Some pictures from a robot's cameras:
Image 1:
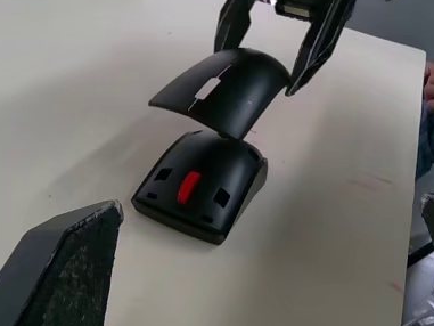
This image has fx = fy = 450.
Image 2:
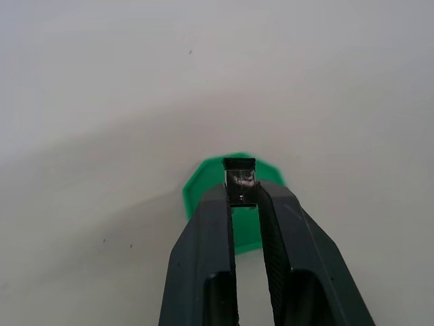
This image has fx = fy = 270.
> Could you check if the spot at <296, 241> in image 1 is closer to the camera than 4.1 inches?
No.
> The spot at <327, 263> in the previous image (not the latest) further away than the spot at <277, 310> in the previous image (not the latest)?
Yes.
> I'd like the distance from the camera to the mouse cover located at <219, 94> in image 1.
About 10.3 inches.
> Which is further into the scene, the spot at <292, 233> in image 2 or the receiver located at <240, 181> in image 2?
Farther: the receiver located at <240, 181> in image 2
